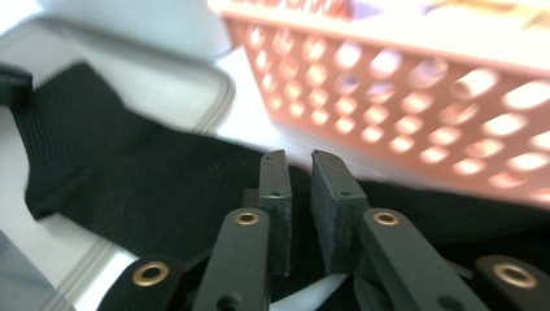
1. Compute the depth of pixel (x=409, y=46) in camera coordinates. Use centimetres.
9.1 cm
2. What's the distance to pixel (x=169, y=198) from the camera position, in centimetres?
16.3 cm
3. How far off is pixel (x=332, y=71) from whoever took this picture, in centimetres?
12.3 cm
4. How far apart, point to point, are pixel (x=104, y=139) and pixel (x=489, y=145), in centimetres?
21.8 cm
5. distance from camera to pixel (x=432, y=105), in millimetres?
109 mm
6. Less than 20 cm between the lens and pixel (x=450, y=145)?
yes
